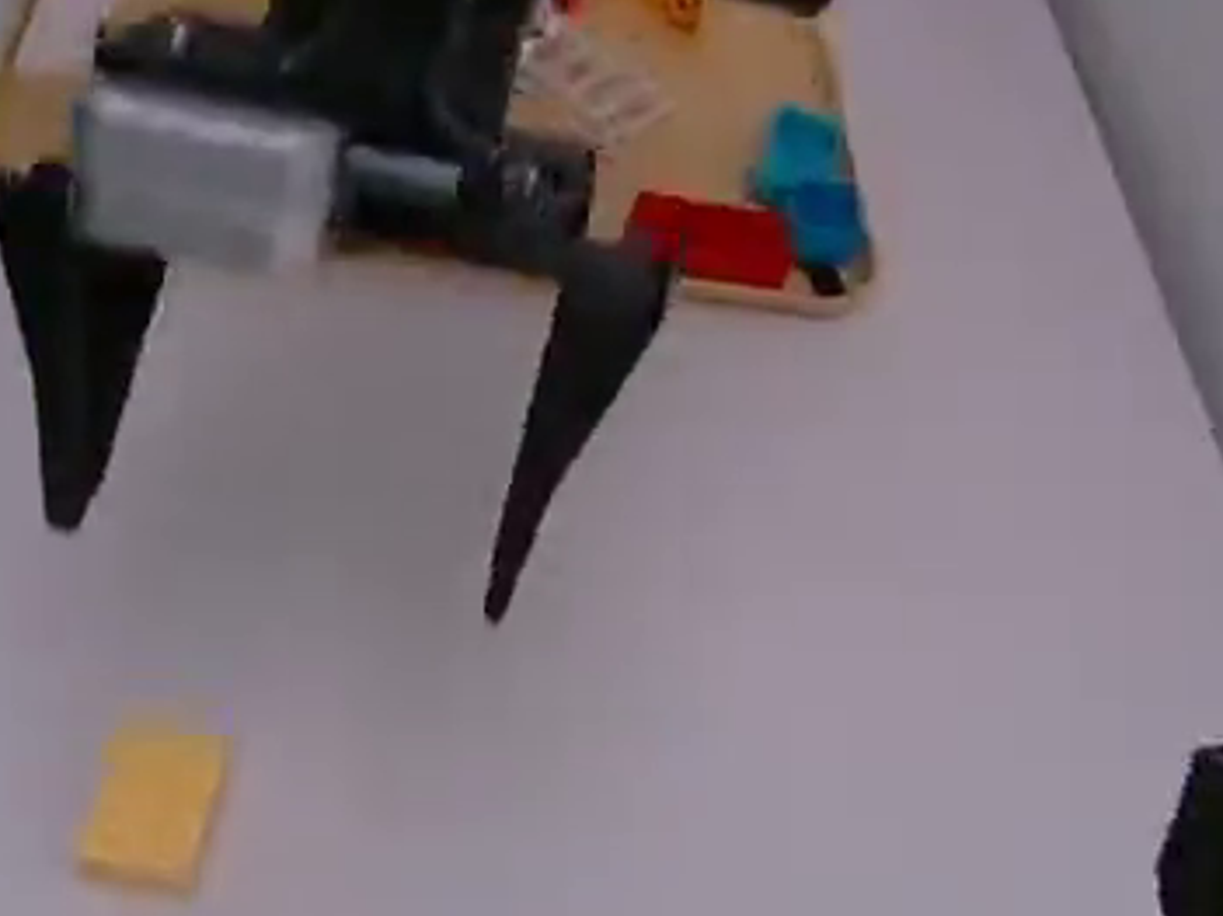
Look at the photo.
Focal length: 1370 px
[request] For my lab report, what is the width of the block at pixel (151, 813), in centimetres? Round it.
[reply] ~3cm.
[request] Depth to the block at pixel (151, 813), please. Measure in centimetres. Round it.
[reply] ~38cm.
